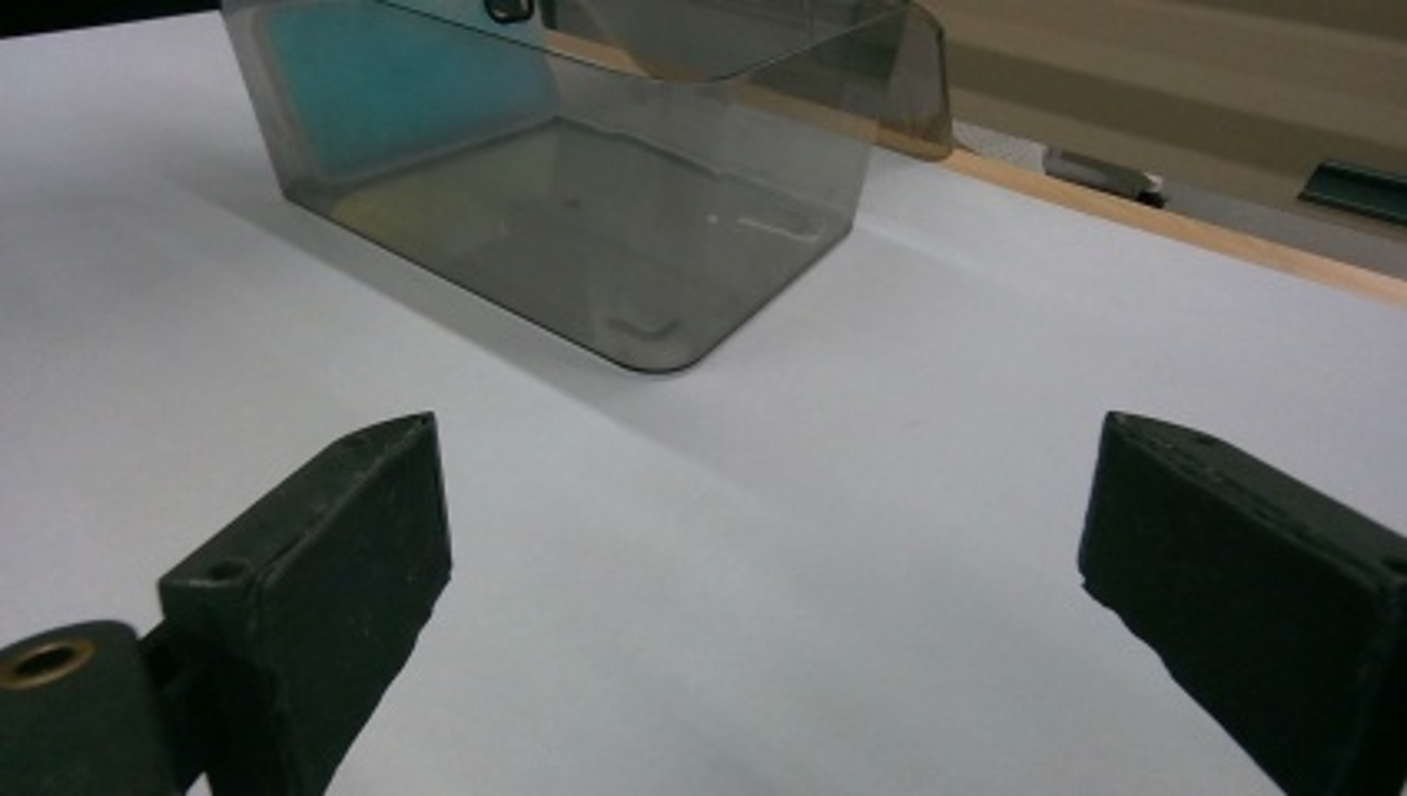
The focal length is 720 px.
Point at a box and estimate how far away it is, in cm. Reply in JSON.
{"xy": [565, 184], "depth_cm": 21.7}
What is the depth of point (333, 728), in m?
0.068
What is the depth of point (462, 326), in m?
0.262
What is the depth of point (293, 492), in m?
0.072
